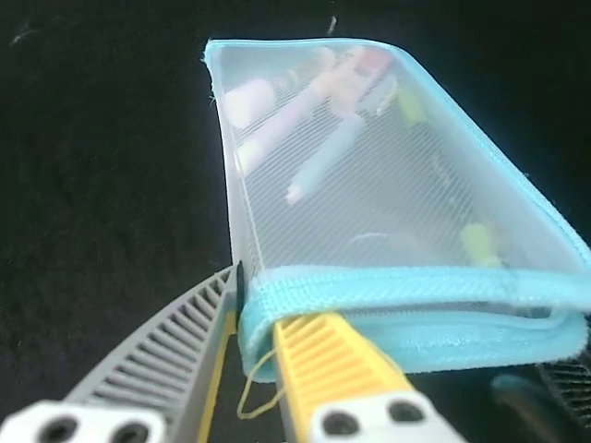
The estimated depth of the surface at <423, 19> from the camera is 32.6 centimeters.
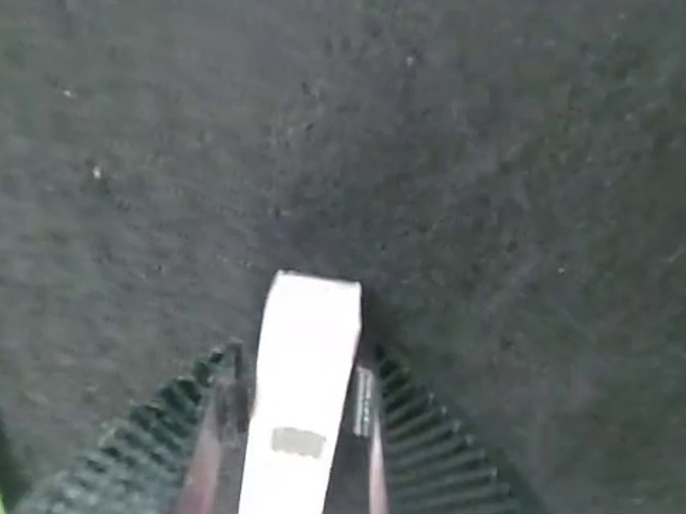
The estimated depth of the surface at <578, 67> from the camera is 10.6 centimeters.
